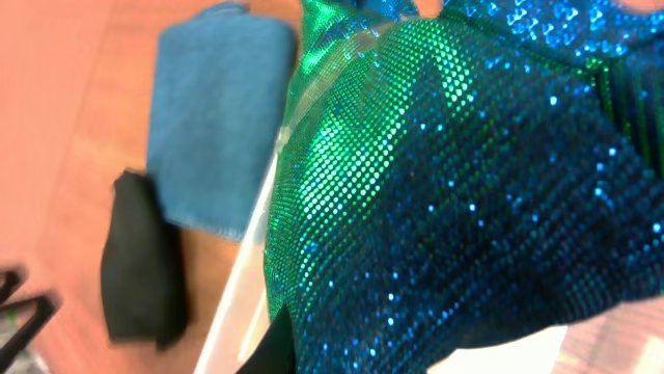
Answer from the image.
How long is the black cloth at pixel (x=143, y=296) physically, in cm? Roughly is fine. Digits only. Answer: 23
